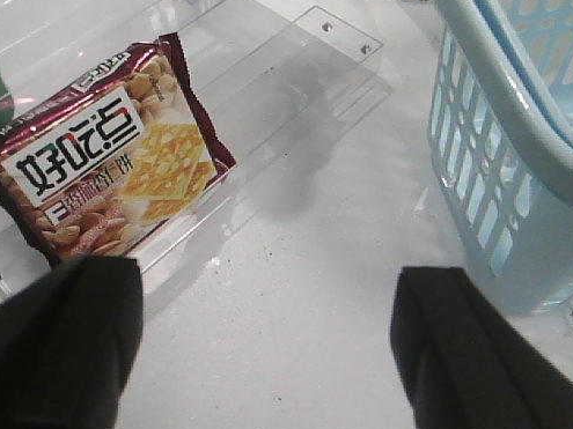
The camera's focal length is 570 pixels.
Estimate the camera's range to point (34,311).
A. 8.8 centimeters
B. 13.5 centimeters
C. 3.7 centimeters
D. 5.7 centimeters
A
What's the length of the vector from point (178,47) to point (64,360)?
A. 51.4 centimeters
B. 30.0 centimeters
B
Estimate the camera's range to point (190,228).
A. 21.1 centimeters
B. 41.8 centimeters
B
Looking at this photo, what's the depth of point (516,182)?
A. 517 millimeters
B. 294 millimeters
B
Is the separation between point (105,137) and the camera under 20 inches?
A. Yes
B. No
A
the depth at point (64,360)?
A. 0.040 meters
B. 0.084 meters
B
